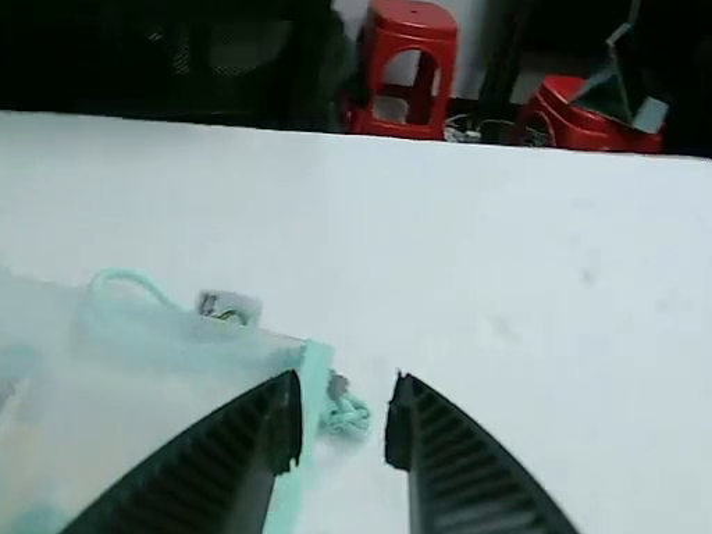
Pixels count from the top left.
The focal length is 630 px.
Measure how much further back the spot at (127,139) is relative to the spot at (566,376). About 4.0 inches.
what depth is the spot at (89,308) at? 11.3 inches or so.
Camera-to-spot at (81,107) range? Roughly 20.0 inches.
